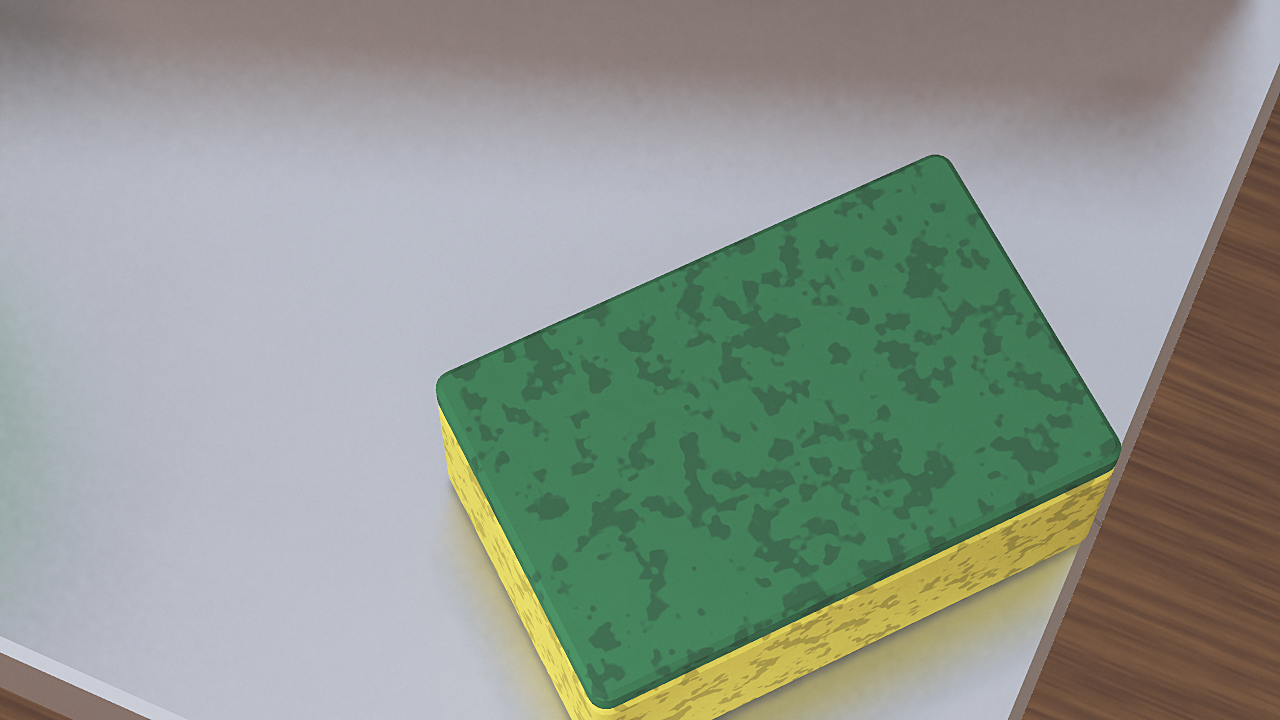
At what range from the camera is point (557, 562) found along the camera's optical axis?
0.449 meters

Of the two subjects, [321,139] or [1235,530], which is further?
[1235,530]

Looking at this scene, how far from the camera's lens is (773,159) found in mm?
519

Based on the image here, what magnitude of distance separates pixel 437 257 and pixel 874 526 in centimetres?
10.2

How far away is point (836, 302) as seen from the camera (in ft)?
1.529

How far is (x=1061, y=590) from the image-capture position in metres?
0.487

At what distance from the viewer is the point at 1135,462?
53.35 inches

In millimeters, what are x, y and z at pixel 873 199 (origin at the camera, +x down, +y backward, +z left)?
(-25, -473, -37)

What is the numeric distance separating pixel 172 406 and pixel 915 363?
4.98 inches

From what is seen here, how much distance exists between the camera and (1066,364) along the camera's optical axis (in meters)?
0.462

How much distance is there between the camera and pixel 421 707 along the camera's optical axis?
0.479 m

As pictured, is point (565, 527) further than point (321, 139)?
No

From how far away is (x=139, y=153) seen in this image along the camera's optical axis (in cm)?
51.9

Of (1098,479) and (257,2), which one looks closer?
(1098,479)

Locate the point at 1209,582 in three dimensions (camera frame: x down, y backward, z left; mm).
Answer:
(99, -1332, -253)

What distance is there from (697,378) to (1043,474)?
0.055m

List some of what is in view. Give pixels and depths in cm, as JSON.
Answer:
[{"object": "sponge", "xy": [776, 452], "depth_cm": 45.6}]

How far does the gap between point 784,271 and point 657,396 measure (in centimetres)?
2.9
